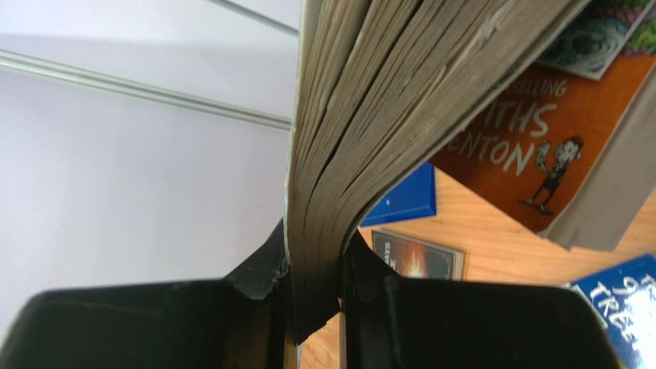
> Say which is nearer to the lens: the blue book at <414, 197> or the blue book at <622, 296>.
the blue book at <622, 296>
